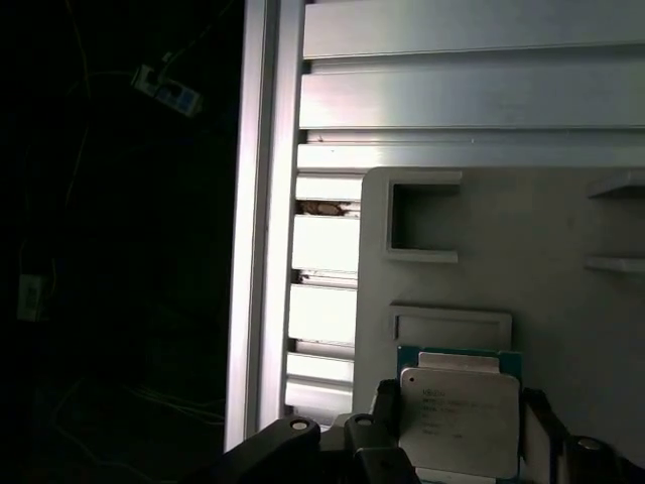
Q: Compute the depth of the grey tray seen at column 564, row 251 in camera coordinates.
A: 18.7 cm
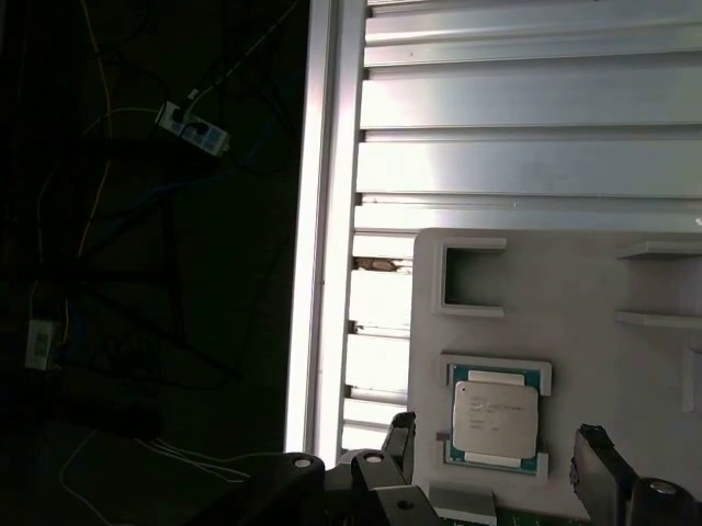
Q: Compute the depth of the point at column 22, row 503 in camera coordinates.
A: 127.8 cm
